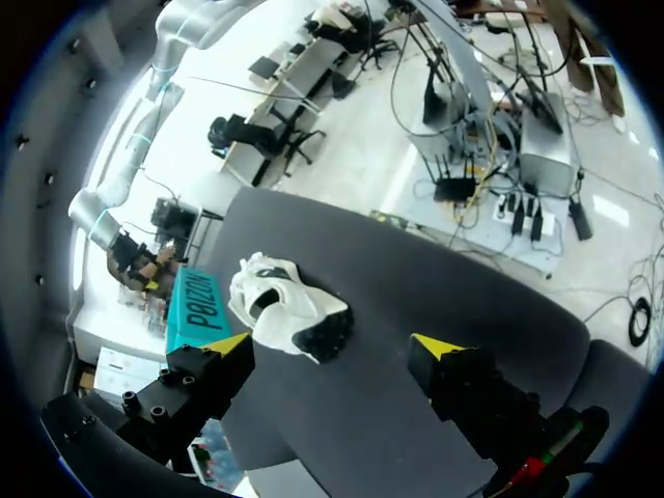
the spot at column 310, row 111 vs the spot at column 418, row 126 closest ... the spot at column 418, row 126
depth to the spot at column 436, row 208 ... 36.5 in
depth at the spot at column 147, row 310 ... 97.7 in
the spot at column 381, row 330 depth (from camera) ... 9.5 in
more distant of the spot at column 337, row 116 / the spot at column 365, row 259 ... the spot at column 337, row 116
